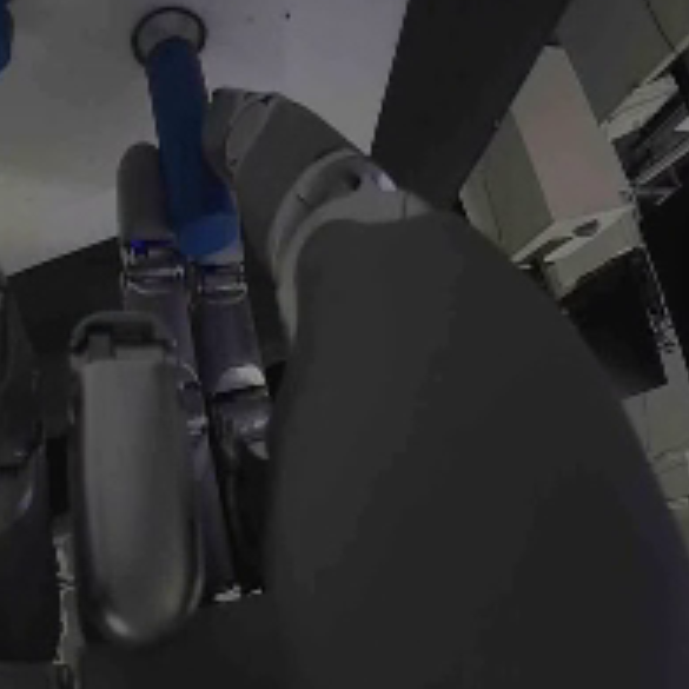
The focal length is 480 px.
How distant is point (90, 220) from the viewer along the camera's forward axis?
0.19 meters

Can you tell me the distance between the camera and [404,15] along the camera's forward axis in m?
0.16

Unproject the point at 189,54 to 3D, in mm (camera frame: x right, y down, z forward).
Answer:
(-43, -65, 119)

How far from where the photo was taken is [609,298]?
1.55 m

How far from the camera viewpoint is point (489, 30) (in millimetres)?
184

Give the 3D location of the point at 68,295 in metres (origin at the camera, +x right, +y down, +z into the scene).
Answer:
(-0.158, -0.021, 0.244)

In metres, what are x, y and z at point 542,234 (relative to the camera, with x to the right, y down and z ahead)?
(0.643, -0.278, 1.453)

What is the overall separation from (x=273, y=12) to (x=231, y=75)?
0.03 m

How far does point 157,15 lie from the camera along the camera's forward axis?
112 mm

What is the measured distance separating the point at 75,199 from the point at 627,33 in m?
1.09

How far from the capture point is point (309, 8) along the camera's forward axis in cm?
14.0

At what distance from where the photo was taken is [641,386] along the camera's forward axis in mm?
1431

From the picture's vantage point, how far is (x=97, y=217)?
0.19 meters

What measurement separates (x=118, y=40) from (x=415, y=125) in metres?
0.16

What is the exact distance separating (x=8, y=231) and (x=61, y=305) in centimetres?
9.1

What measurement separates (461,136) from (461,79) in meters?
0.05

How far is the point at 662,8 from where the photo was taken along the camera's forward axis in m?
0.74
